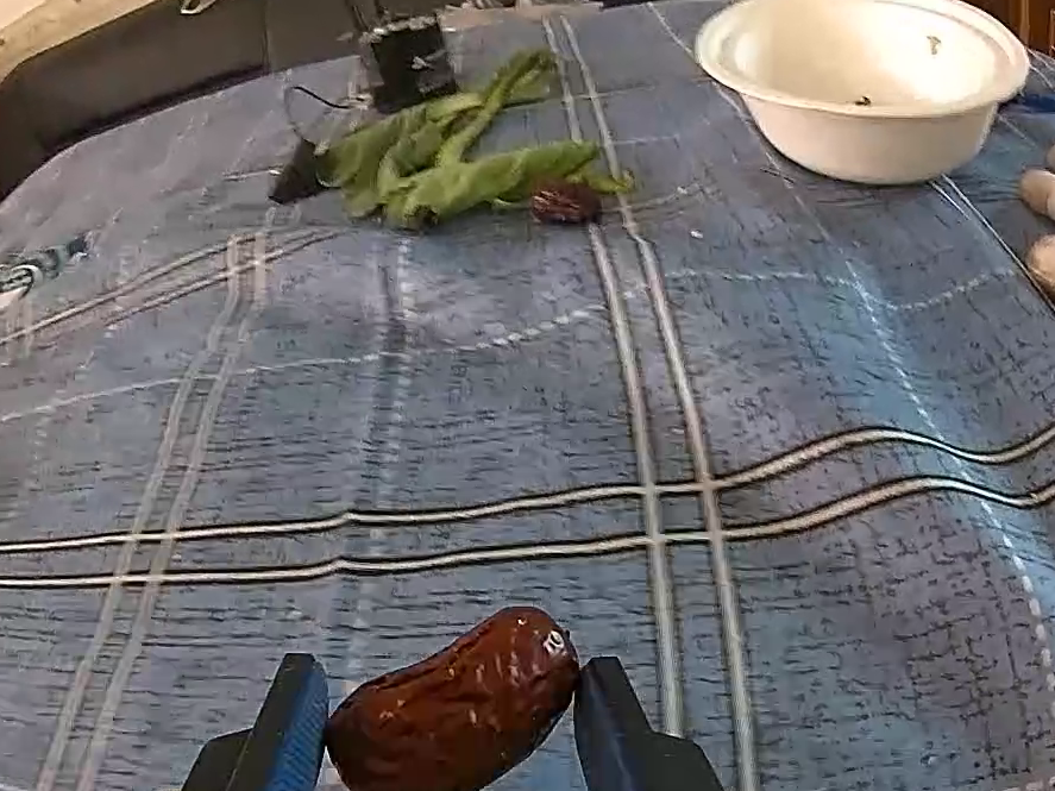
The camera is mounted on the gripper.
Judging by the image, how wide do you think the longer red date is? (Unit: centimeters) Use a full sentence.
From the image, the width of the longer red date is estimated at 2.3 cm.
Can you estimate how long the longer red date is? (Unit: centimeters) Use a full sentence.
In the real world, the longest dimension of the longer red date is about 4.3 cm.
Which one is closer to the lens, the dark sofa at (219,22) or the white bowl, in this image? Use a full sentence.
Between the dark sofa and the white bowl, the one more in the foreground is the white bowl.
